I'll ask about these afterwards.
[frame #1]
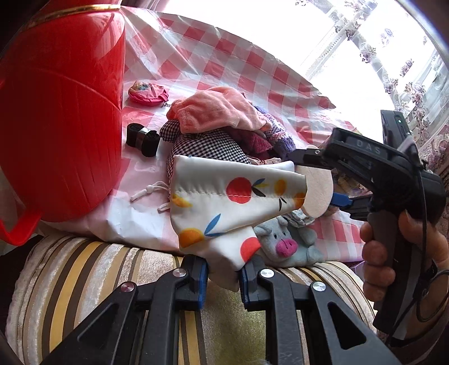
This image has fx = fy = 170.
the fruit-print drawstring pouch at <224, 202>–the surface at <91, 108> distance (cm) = 9.8
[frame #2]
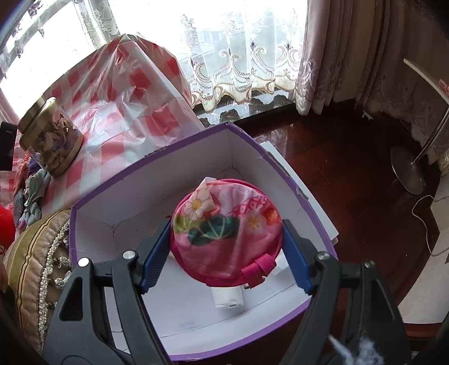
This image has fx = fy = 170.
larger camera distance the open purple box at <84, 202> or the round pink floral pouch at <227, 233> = open purple box
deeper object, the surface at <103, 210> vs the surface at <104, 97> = surface at <104, 97>
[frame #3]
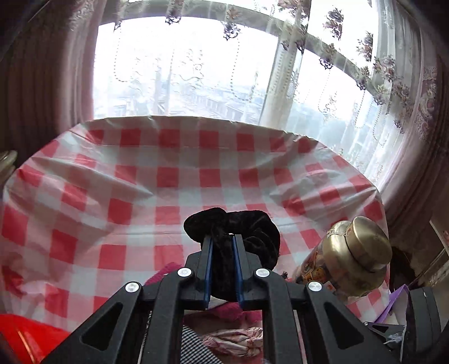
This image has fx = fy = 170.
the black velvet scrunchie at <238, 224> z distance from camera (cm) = 13.7
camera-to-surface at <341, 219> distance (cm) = 39.0
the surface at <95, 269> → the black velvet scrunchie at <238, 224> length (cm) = 28.2
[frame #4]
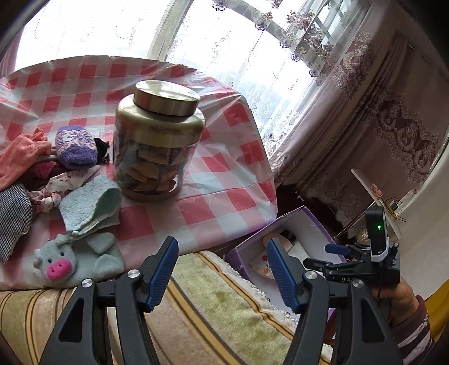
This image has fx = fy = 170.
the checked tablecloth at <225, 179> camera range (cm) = 39.0
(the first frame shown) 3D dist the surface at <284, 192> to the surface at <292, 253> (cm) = 10.7
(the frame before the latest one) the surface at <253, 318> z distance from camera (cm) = 20.8
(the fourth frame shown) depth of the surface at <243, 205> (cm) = 36.0
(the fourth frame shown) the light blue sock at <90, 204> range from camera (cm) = 18.2
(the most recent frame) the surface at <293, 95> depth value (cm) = 97.6
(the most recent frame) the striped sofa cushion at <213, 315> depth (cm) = 12.9
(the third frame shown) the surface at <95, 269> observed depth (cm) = 22.8
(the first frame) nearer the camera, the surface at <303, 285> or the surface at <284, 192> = surface at <303, 285>
